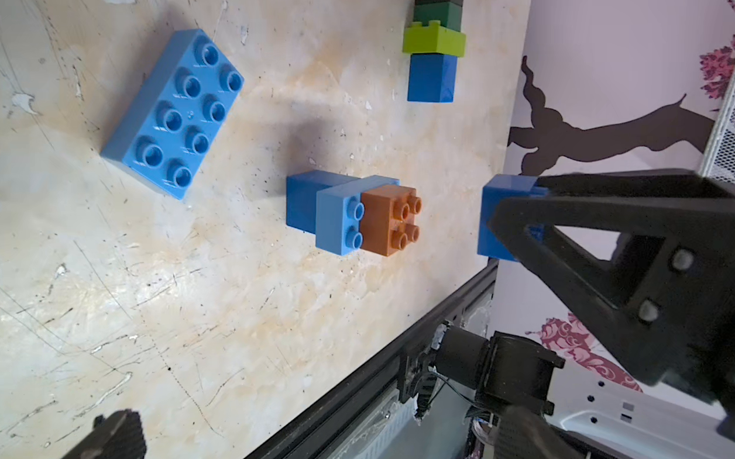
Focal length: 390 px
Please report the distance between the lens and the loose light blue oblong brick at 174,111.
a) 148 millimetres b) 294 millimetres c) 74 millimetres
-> a
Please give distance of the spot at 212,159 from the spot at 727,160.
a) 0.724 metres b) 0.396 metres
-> a
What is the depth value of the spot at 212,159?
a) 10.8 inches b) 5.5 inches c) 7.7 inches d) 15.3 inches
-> c
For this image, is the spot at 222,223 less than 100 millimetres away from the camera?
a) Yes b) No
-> b
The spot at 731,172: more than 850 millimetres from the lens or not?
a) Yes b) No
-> b
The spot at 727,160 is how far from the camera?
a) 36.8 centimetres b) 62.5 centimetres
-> b
